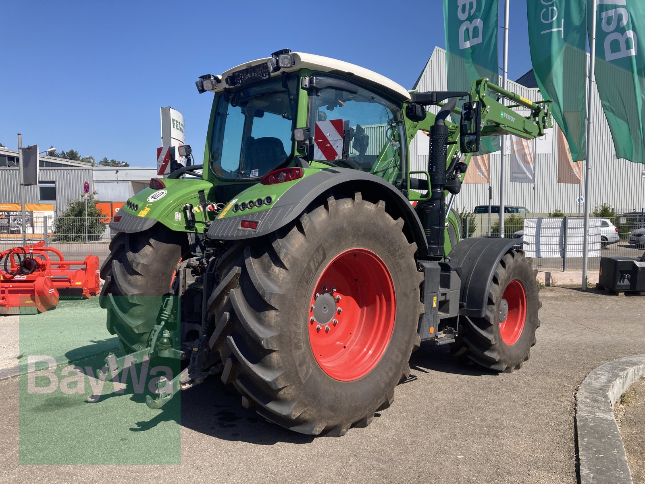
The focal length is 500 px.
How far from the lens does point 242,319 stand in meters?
2.86

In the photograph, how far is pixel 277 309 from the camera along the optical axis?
287cm

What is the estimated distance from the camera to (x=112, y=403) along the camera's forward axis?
153 inches

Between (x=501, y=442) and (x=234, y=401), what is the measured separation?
2010 millimetres

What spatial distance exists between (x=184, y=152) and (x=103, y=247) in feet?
27.4

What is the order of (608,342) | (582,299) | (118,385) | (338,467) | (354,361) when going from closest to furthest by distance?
1. (338,467)
2. (354,361)
3. (118,385)
4. (608,342)
5. (582,299)

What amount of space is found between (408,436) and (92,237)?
11.2 meters

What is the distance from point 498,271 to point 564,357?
1633 millimetres

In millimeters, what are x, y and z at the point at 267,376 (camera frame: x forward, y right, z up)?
(2855, -314, -770)

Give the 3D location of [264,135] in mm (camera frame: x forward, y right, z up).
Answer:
(4254, -495, 909)

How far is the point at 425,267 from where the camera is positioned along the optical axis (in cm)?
416

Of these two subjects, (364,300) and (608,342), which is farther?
(608,342)

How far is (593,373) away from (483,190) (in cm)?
2603

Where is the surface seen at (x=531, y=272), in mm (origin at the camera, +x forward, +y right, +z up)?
(5246, 2202, -321)

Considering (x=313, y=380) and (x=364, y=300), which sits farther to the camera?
(x=364, y=300)

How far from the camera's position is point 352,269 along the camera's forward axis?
3799 millimetres

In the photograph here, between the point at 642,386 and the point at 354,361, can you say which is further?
the point at 642,386

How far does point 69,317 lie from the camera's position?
24.4 feet

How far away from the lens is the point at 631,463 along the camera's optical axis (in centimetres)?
321

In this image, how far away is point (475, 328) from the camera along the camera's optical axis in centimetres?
461

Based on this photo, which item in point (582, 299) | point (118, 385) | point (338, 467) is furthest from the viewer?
point (582, 299)

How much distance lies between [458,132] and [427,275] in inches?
70.8

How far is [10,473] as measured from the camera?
2.81m
